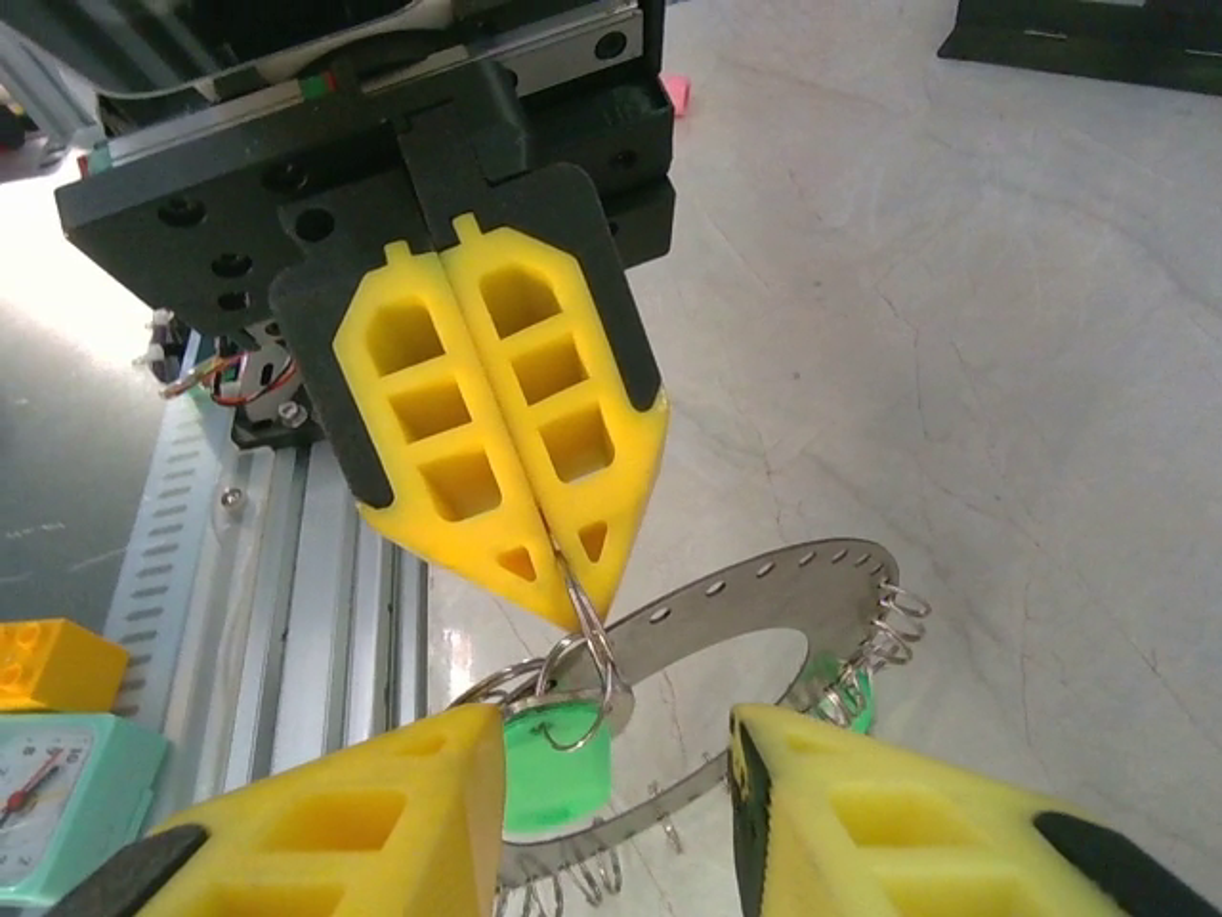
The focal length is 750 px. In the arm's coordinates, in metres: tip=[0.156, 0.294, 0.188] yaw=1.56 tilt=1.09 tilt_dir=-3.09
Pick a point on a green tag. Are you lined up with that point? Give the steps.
Green tag: pixel (558, 788)
Spot straight below the gripper: (687, 898)
Gap right in the picture ~ -0.014 m
Gap up in the picture ~ 0.003 m
Picture right, in the arm's axes = (cos(yaw), sin(yaw)) = (cos(1.56), sin(1.56)) = (0.011, 1.000)
Picture up, in the arm's axes = (-sin(yaw), cos(yaw)) = (-1.000, 0.011)
Move = gap right * picture right + gap up * picture up = -0.014 * (0.011, 1.000) + 0.003 * (-1.000, 0.011) = (-0.003, -0.014) m
Goal = tip + move = (0.156, 0.294) + (-0.003, -0.014) = (0.153, 0.280) m
Distance to move = sqrt((-0.003)**2 + (-0.014)**2) = 0.014 m
Lined up (within 0.02 m)? 0.014 < 0.02, so yes
